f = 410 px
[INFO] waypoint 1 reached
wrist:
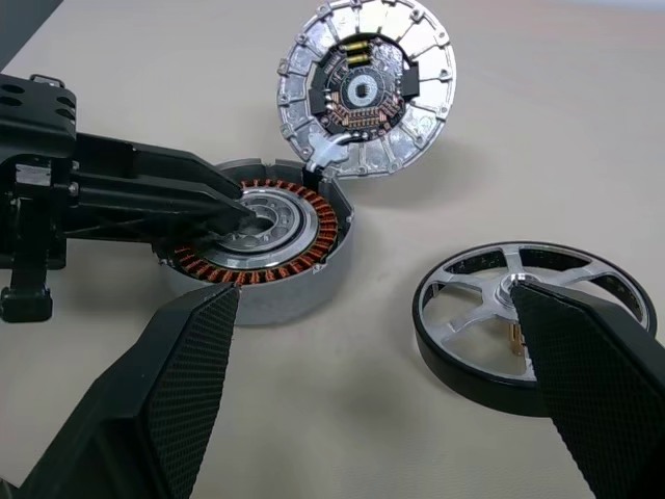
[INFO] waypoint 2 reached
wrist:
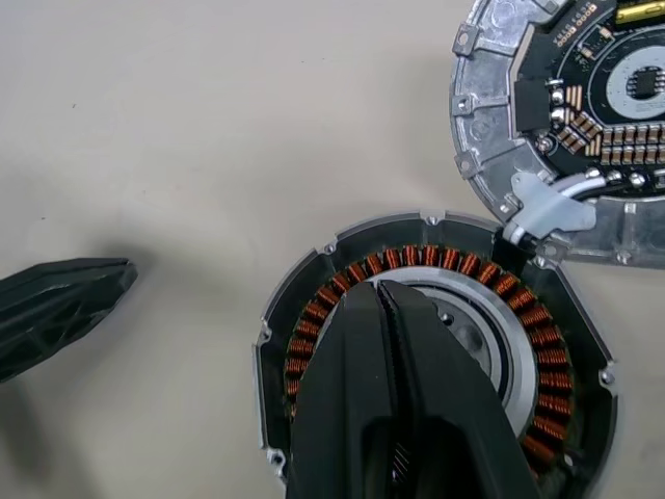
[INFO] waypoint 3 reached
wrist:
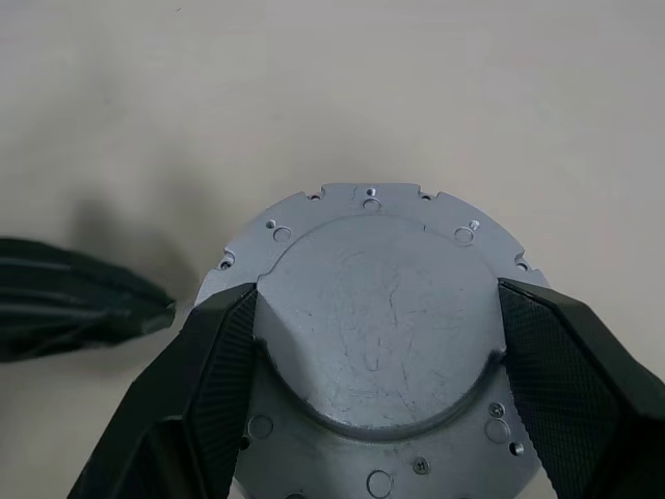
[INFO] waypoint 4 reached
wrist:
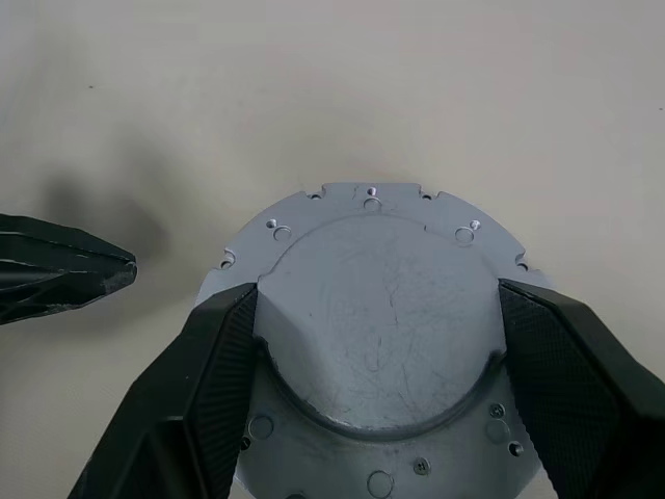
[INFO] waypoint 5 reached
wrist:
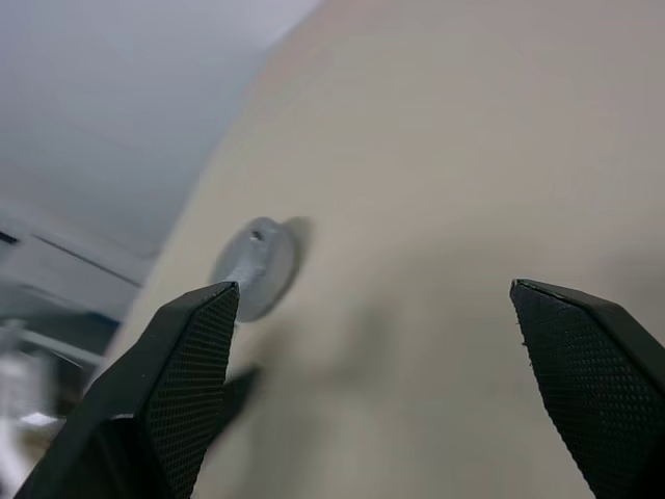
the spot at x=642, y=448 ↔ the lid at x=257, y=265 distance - 294mm
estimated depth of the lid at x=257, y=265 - 335mm
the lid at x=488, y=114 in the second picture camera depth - 115mm
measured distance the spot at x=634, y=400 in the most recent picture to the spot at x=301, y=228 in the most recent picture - 313mm
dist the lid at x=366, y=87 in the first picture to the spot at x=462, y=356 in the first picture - 138mm
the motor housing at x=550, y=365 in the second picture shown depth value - 106mm
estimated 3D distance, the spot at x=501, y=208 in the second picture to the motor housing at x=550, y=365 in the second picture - 45mm
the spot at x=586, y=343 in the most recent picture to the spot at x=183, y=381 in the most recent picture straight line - 71mm
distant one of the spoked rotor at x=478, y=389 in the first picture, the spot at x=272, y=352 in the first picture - The spot at x=272, y=352 in the first picture
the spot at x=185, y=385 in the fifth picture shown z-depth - 68mm
